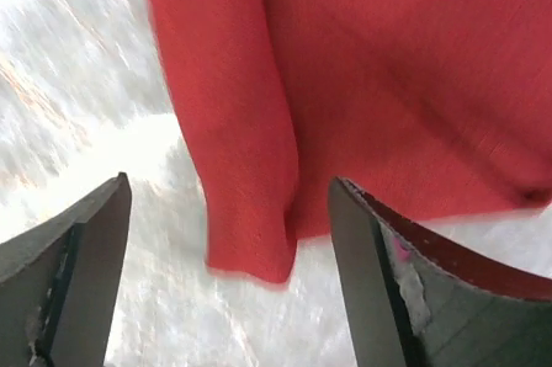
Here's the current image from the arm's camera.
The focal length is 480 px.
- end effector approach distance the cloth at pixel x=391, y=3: 89 mm
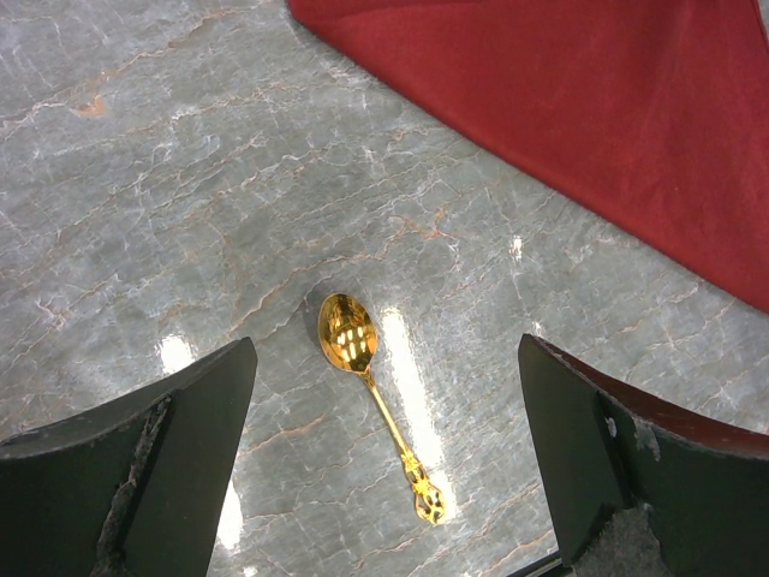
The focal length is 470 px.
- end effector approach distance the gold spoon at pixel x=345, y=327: 108 mm
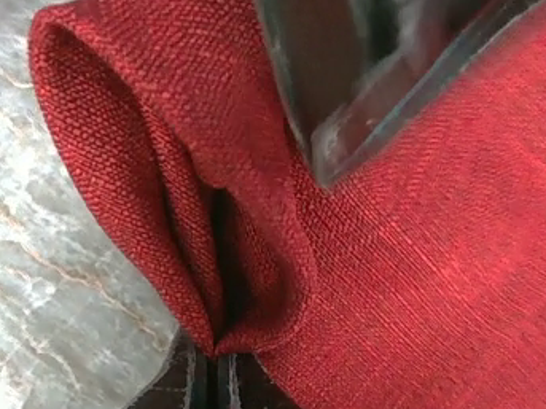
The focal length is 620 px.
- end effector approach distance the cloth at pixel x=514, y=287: 23 mm
